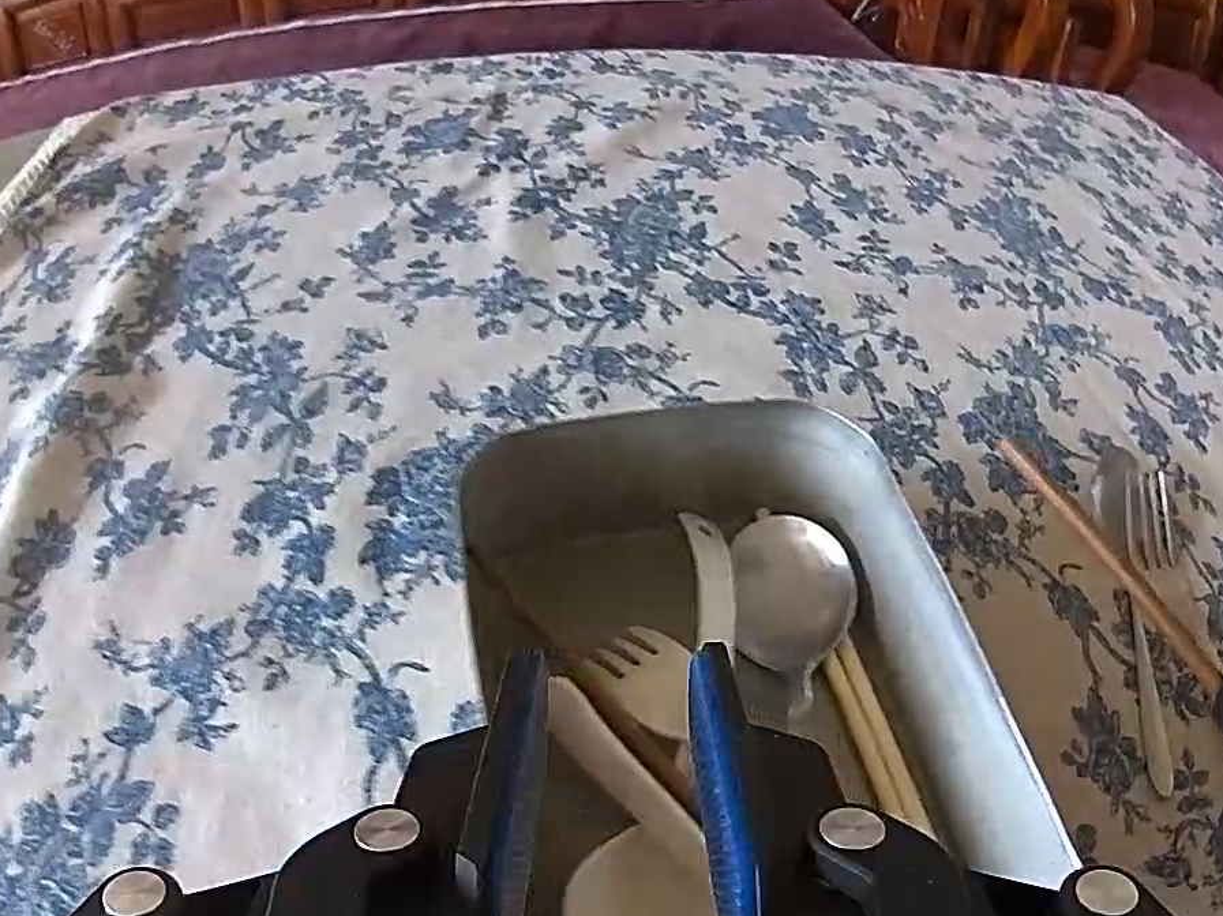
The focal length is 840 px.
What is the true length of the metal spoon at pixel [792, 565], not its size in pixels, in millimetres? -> 59 mm
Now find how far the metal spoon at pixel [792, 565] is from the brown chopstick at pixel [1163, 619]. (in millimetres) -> 149 mm
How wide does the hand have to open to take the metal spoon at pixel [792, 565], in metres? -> 0.036 m
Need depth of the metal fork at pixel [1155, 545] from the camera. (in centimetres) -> 28.4 cm
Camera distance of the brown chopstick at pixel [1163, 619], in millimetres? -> 256 mm
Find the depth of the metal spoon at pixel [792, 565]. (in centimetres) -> 24.7 cm
